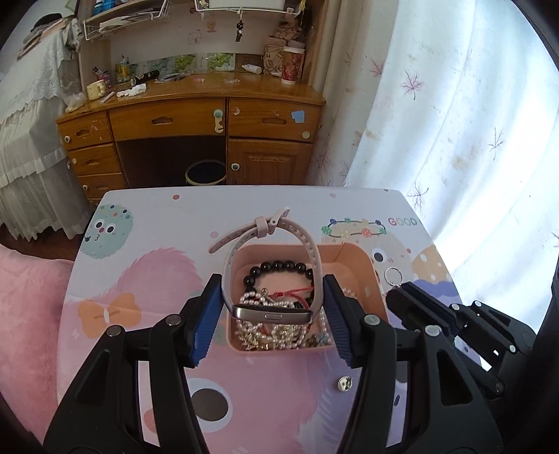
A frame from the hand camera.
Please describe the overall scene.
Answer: A black gripper holds a silver-coloured band with a bow-like detail above an open box of beaded jewellery. The box rests on a surface with a colourful printed cover, and a small ring and a round, shiny item lie nearby. A wooden desk with drawers stands in the background, with white curtains to the right.
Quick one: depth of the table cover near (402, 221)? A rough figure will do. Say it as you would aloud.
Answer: Fifteen inches.
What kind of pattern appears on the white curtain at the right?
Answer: The white curtain bears scattered, thin-lined starburst or floral motifs.
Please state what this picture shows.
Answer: The picture shows a black gripper holding a silver-coloured band over a box of beaded jewellery in a furnished room.
